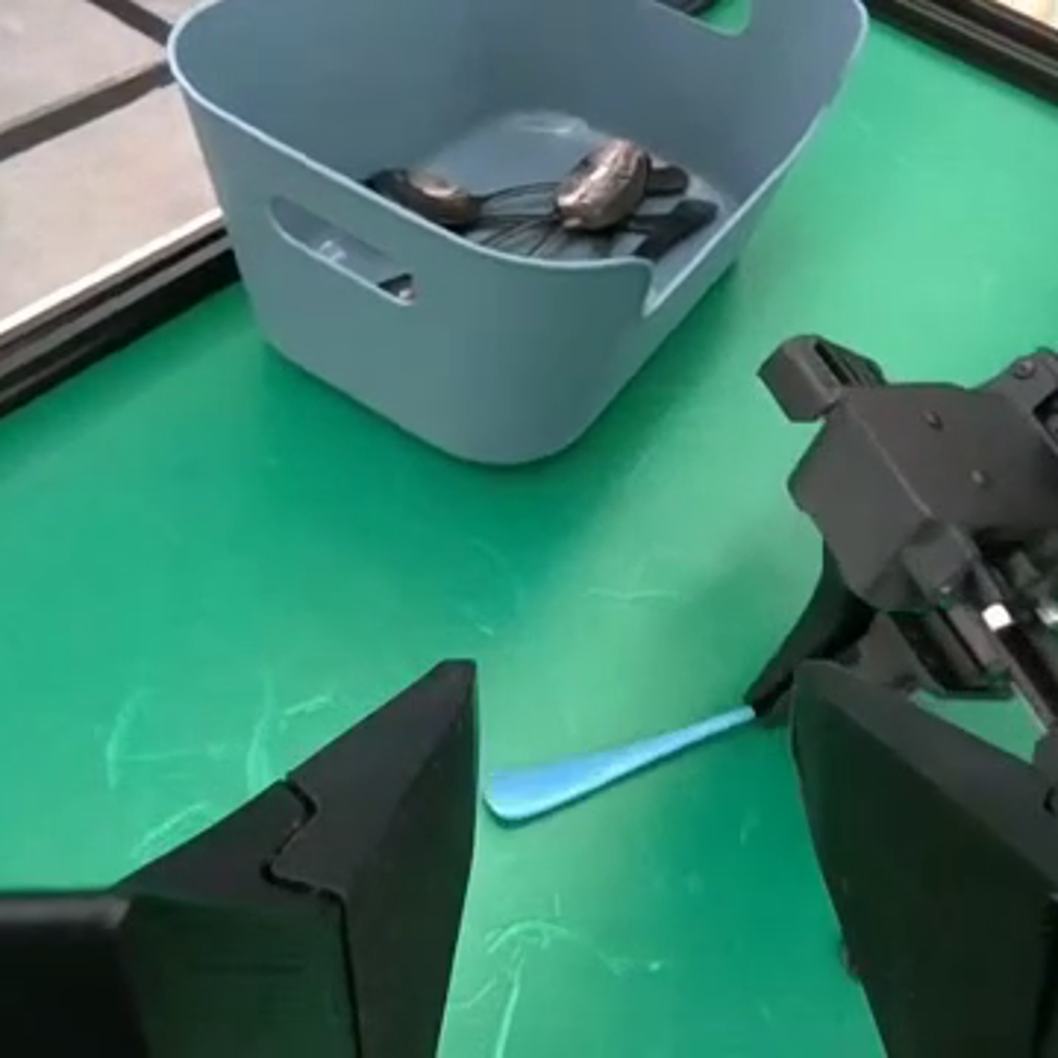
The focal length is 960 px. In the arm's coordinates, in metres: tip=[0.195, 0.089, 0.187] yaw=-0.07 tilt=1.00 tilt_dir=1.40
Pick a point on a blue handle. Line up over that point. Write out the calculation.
Blue handle: pixel (530, 792)
Going straight down, the gripper lands at: (480, 1019)
Gap right in the picture ≈ 0.012 m
Gap up in the picture ≈ 0.065 m
Picture right, in the arm's axes = (cos(yaw), sin(yaw)) = (cos(-0.07), sin(-0.07)) = (0.998, -0.070)
Picture up, in the arm's axes = (-sin(yaw), cos(yaw)) = (0.070, 0.998)
Move = gap right · picture right + gap up · picture up = 0.012 · (0.998, -0.070) + 0.065 · (0.070, 0.998) = (0.017, 0.064) m
New position = tip + move = (0.195, 0.089) + (0.017, 0.064) = (0.212, 0.153) m
Length of the move = √(0.017² + 0.064²) = 0.066 m
Lined up to begin with (within 0.02 m)? 0.066 ≥ 0.02, so no
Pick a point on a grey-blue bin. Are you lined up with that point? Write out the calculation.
Grey-blue bin: pixel (342, 89)
Going straight down, the gripper lands at: (480, 1019)
Gap right in the picture ≈ -0.082 m
Gap up in the picture ≈ 0.343 m
Picture right, in the arm's axes = (cos(yaw), sin(yaw)) = (cos(-0.07), sin(-0.07)) = (0.998, -0.070)
Picture up, in the arm's axes = (-sin(yaw), cos(yaw)) = (0.070, 0.998)
Move = gap right · picture right + gap up · picture up = -0.082 · (0.998, -0.070) + 0.343 · (0.070, 0.998) = (-0.058, 0.348) m
New position = tip + move = (0.195, 0.089) + (-0.058, 0.348) = (0.137, 0.437) m
Length of the move = √((-0.058)² + 0.348²) = 0.353 m
Lined up (within 0.02 m)? 0.353 ≥ 0.02, so no
